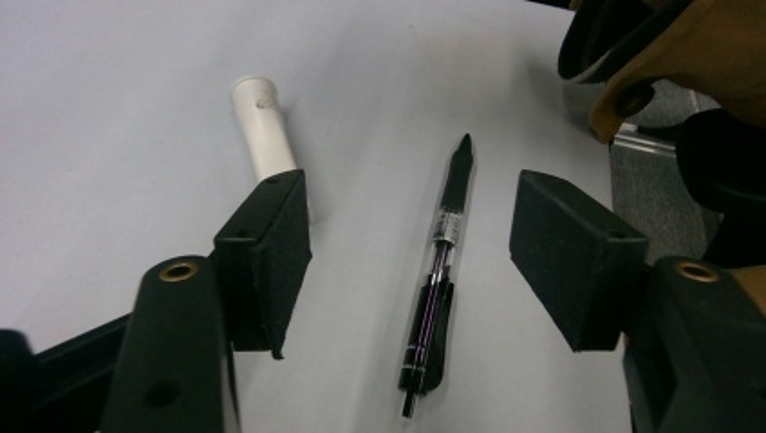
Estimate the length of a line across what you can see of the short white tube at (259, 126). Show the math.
Physical span ≈ 2.1 cm
Edge pixels: (242, 131), (282, 121)
Span in pixels = √((282 − 242)² + (131 − 121)²) = 41 px
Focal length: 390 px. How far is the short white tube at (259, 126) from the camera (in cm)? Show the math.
Depth = focal length × physical span ÷ span in pixels = 390 × 2.1 ÷ 41 = 20.0 cm
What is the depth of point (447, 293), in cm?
17.1
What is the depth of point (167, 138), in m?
0.220
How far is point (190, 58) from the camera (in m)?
0.255
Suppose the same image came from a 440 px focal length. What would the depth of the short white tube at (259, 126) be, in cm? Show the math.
Depth = focal length × physical span ÷ span in pixels = 440 × 2.1 ÷ 41 = 22.5 cm
